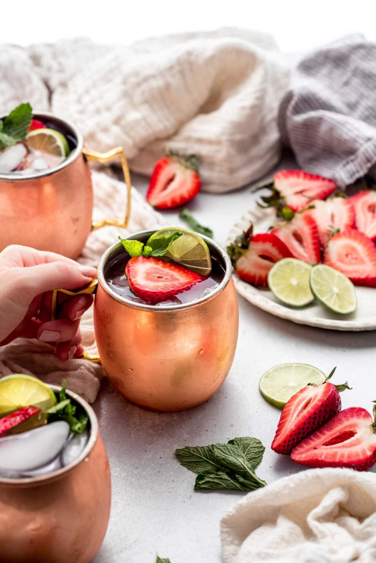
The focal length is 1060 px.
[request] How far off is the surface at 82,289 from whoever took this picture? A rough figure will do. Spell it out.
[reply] Twenty-seven inches.
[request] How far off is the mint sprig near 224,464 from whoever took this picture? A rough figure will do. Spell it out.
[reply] Twenty-six inches.
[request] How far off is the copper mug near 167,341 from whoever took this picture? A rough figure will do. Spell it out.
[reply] Twenty-five inches.
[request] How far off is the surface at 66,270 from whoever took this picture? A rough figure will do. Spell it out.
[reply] Twenty-six inches.
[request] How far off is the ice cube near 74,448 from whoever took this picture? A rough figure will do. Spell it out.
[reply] Twenty-two inches.
